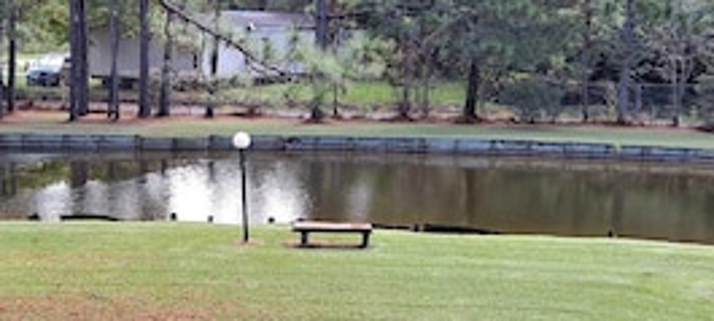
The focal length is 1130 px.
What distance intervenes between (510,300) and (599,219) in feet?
34.2

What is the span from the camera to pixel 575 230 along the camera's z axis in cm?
1964

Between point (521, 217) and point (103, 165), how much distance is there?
10.2 metres

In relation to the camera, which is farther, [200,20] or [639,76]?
[639,76]

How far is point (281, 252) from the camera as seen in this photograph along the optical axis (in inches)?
507

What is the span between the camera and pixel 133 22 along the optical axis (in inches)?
1403

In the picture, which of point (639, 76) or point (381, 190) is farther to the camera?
point (639, 76)

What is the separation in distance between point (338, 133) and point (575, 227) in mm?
12984

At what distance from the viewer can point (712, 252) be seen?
14224 millimetres

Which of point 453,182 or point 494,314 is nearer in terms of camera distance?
point 494,314

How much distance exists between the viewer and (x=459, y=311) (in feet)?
34.0

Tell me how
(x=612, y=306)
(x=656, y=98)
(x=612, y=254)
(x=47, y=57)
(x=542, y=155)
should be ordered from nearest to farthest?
(x=612, y=306) → (x=612, y=254) → (x=542, y=155) → (x=656, y=98) → (x=47, y=57)

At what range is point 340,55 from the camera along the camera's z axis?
9.44 meters

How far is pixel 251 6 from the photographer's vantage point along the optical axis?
51262 millimetres

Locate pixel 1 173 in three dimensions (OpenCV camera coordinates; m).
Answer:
(-7.76, 0.28, 24.05)

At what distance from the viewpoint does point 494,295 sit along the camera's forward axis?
1100cm

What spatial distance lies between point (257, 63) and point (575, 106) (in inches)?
1201

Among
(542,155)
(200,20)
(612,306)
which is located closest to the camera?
(200,20)

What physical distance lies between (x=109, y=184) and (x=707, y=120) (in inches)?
783

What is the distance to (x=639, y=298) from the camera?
11194 mm

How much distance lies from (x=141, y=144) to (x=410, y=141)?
7.13 metres

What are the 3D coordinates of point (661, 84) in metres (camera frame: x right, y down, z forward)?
(9.60, -2.39, 37.73)

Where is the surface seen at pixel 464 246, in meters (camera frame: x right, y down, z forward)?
(1.25, 1.02, 13.59)
